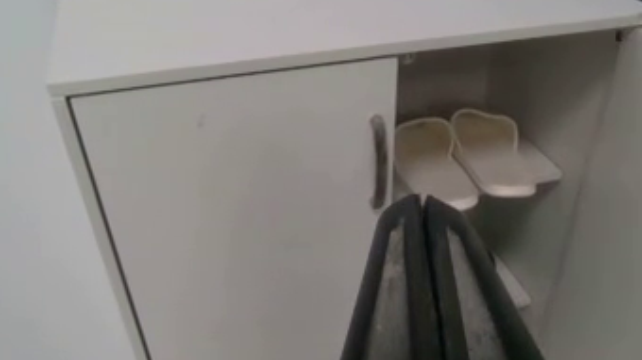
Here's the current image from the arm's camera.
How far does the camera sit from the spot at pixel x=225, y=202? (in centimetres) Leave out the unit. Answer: 45.3
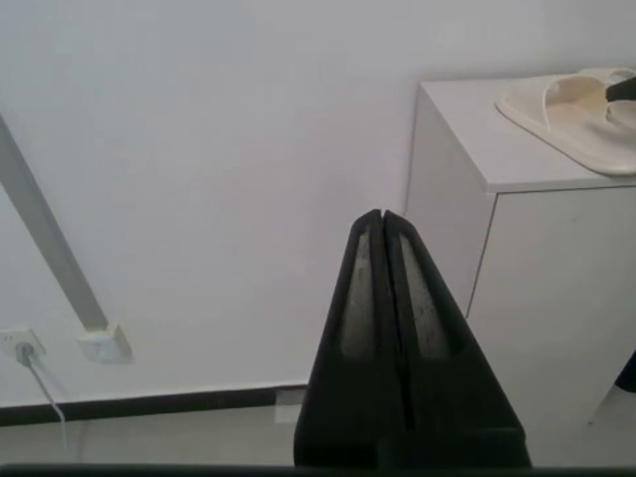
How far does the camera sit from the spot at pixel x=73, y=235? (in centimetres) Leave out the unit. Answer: 63.0
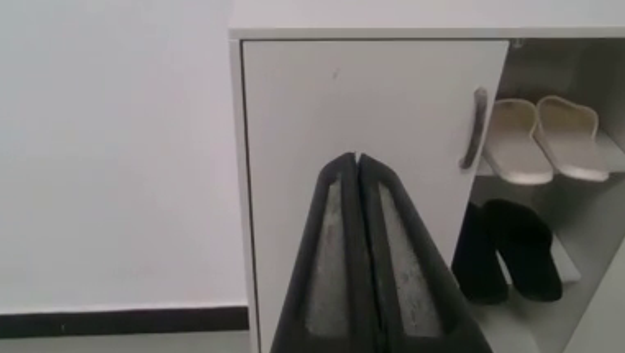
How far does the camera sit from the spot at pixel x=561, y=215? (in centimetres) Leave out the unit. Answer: 76.5
